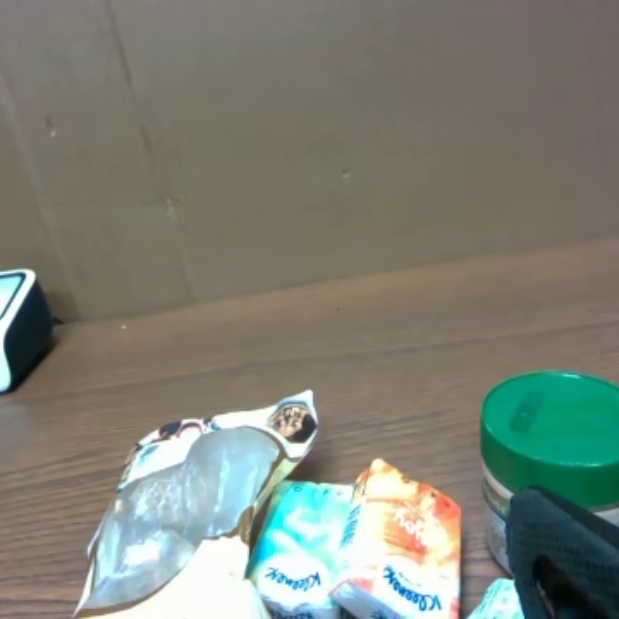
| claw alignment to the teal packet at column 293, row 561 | right 1.0 inches, down 6.2 inches |
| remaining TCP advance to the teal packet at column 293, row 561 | 5.0 inches |
